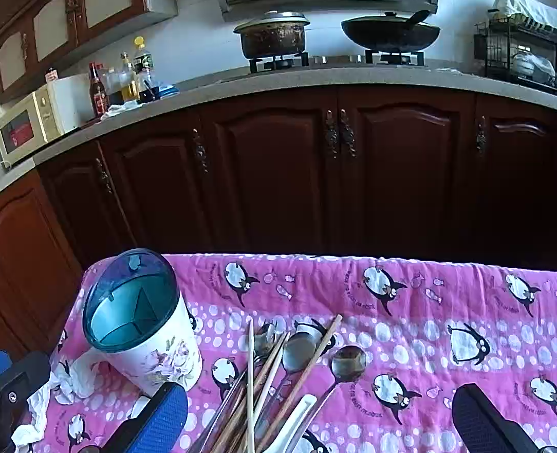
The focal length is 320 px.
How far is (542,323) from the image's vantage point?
0.928ft

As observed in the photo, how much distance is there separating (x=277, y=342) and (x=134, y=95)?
46.16 inches

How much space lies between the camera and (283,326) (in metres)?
0.390

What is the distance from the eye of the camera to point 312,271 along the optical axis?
407 mm

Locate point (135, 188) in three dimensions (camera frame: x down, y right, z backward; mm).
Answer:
(-157, -512, -1060)

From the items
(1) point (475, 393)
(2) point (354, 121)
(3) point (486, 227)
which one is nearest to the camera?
(1) point (475, 393)

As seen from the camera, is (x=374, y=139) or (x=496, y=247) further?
(x=496, y=247)

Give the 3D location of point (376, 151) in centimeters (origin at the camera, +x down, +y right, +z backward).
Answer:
(-22.7, 27.8, -88.4)

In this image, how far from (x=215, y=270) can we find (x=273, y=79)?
1.960 feet

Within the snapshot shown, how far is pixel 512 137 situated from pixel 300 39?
2.422 ft

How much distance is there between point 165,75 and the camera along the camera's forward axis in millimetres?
1369

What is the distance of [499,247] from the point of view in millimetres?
948

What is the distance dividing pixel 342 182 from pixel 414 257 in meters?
0.381

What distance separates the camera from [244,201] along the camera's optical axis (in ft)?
3.400

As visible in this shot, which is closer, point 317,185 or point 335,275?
point 335,275

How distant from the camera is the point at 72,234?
120.4 centimetres

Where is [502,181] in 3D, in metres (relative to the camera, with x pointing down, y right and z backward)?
(-0.186, 0.701, -0.833)

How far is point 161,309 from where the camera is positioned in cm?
34.9

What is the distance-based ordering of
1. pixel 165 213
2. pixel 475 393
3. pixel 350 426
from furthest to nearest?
pixel 165 213, pixel 350 426, pixel 475 393

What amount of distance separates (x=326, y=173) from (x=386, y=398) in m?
0.748

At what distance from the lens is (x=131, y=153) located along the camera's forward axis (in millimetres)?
990

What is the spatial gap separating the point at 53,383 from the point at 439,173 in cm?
104.5

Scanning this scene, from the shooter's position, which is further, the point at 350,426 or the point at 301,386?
the point at 301,386
